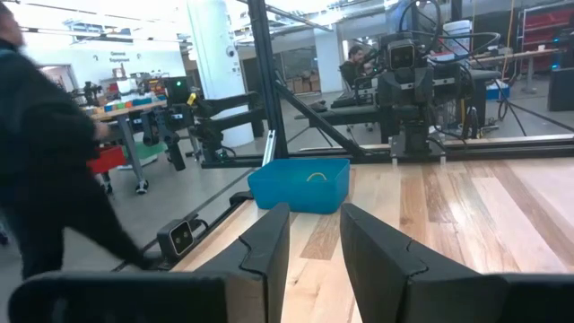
Looking at this photo, what's the depth of the teal-blue bin near (282,183) (cm)?

53.3 cm

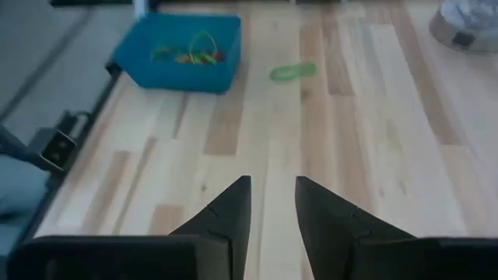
Looking at this photo, what's the depth of the teal-blue bin near (163,29) (cm)?

46.0 cm

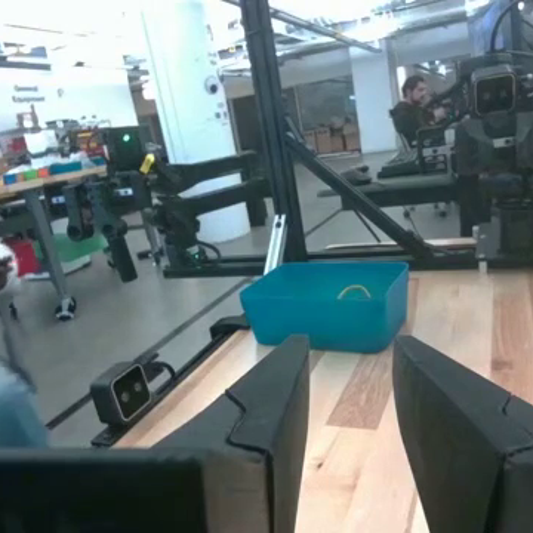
Looking at this photo, what's the depth of the teal-blue bin near (336,302) (cm)?

51.8 cm

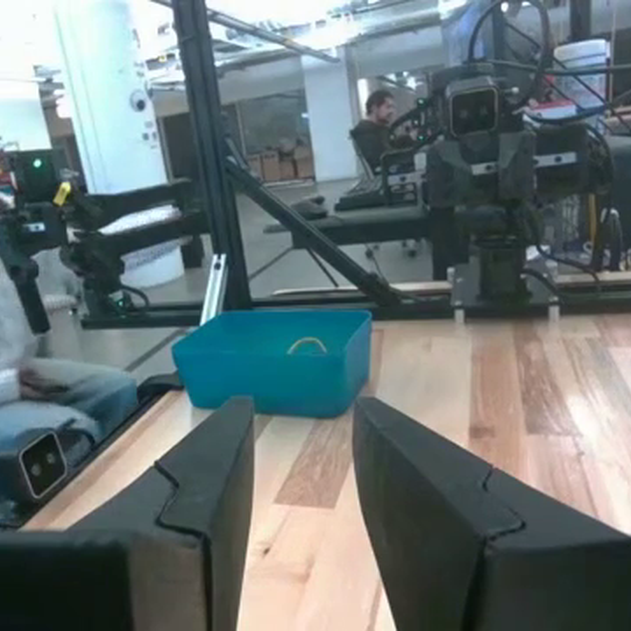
Looking at this photo, what's the depth of the teal-blue bin near (286,358) (cm)?

51.8 cm

